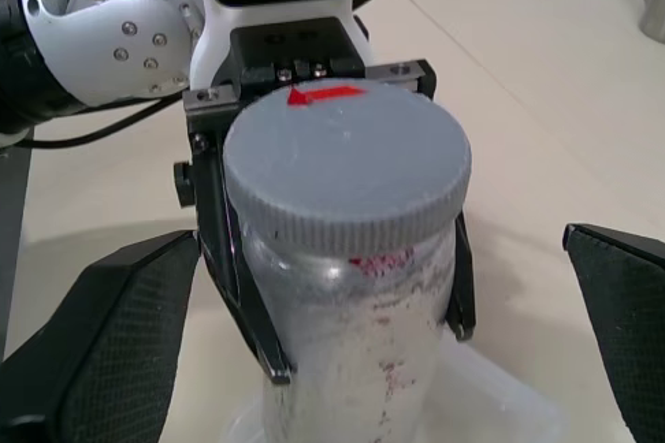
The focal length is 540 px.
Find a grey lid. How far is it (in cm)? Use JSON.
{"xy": [361, 174], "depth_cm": 9.7}
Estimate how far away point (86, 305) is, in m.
0.070
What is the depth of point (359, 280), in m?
0.104
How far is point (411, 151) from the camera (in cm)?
10.2
